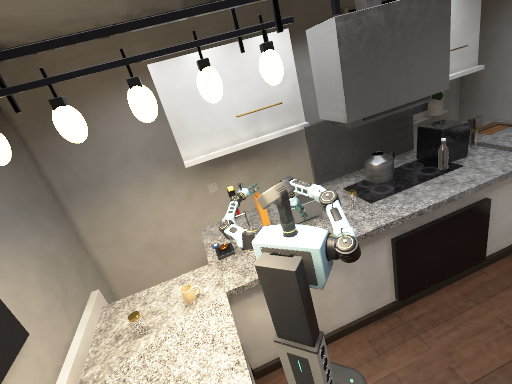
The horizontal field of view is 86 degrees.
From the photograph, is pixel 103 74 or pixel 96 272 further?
pixel 96 272

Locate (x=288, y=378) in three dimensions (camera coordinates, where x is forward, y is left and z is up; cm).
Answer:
(140.6, -16.5, -94.6)

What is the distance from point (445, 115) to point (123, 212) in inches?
164.90

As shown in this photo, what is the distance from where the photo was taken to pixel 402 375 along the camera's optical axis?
6.072 ft

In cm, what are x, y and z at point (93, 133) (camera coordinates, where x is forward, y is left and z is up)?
(259.0, 151.8, 54.6)

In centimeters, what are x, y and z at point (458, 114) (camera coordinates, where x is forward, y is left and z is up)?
(376.5, -275.0, 105.2)

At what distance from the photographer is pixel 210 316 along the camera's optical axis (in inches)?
59.58

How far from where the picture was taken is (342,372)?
5.671 feet

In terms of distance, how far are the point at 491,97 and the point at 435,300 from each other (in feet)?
8.633

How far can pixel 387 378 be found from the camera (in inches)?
73.12

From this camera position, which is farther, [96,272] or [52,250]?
[96,272]

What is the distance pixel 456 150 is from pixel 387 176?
25.34 inches

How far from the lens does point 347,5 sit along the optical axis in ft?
9.454

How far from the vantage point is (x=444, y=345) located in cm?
195.3

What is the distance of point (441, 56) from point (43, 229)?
3391 mm

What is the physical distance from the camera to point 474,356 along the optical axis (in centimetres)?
184.4

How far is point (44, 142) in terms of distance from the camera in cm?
250.2

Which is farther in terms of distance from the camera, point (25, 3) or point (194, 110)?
point (194, 110)

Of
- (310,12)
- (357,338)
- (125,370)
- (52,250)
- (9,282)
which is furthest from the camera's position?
(310,12)

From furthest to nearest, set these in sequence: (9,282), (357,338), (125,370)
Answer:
(357,338)
(9,282)
(125,370)

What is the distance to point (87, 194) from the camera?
274.4cm

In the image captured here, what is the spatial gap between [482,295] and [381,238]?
1047 millimetres

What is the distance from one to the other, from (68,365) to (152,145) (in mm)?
1881
